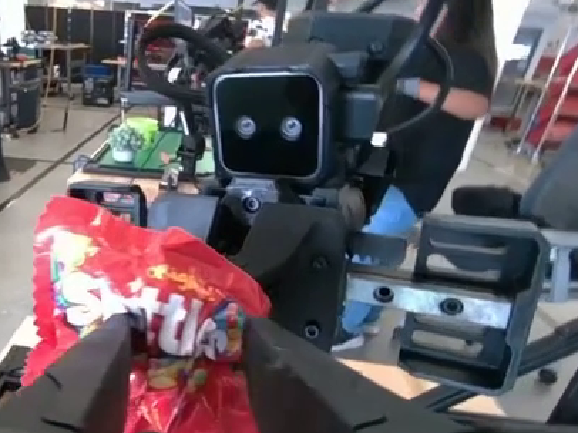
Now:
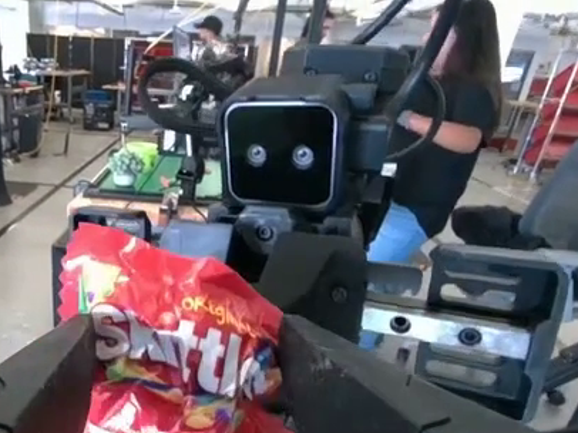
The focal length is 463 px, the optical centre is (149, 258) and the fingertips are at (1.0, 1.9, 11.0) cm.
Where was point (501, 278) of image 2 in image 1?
[487, 248]
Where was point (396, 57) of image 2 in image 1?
[403, 25]
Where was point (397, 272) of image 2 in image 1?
[385, 243]
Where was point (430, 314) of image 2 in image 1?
[414, 284]
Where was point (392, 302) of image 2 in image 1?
[378, 273]
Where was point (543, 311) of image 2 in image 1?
[524, 280]
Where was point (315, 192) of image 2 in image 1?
[304, 164]
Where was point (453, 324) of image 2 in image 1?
[435, 294]
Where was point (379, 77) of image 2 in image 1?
[385, 47]
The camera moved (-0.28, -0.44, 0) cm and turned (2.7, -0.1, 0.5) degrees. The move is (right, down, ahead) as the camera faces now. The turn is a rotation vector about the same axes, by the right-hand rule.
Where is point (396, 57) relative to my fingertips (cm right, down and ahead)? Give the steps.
Match in image 1: (403, 25)
Lens distortion: small
Without the rotation = (403, 25) rotated by (-2.7, 0.1, -0.5) degrees = (396, 49)
Disparity in y = 49 - 57 = -8 px, too small to triangulate
Estimated depth ≈ 21.6 cm
Right of the camera ≈ 11.7 cm
Down from the camera ≈ -9.5 cm
From the fingertips = (right, down, depth) - fingertips = (11.7, -9.5, 21.6) - (1.0, 1.9, 11.0) = (10.7, -11.4, 10.6) cm
Would the fingertips close on that exact spot? no
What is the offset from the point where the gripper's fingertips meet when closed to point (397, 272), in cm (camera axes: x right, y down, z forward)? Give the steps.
Match in image 1: (385, 243)
Lens distortion: small, but there's too little parallax to triangulate reliably
Estimated depth ≈ 16.8 cm
Right of the camera = (x - centre x) * depth / focal length = (397 - 149) * 16.8 / 463 = 9.0 cm
Down from the camera = (y - centre y) * depth / focal length = (272 - 258) * 16.8 / 463 = 0.5 cm
From the fingertips = (right, down, depth) - fingertips = (9.0, 0.5, 16.8) - (1.0, 1.9, 11.0) = (8.0, -1.4, 5.8) cm
Would the fingertips close on that exact spot? no
